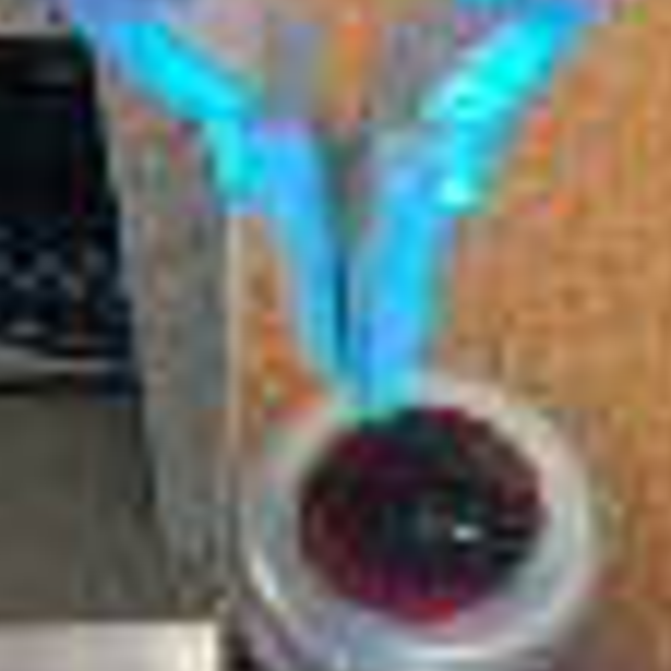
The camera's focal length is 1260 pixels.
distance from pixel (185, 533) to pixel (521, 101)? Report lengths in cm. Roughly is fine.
121 cm.
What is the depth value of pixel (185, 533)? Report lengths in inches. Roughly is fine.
59 in.
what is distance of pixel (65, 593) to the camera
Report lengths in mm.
1455 mm.
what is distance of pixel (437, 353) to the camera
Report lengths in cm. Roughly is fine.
29 cm.
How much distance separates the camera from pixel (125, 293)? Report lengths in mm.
1536 mm.
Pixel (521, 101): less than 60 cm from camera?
Yes.
